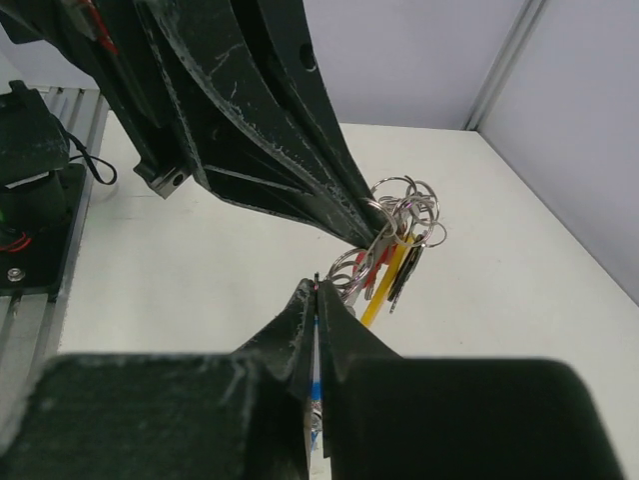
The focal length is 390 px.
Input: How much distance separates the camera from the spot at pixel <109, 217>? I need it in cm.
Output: around 45.4cm
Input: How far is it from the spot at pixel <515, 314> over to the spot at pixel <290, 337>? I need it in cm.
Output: around 46.2cm
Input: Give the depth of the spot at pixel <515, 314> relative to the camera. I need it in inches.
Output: around 18.7in
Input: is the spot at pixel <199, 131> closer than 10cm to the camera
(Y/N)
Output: N
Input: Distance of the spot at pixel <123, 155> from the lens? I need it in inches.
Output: around 21.1in
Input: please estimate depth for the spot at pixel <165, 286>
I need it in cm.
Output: around 40.4cm
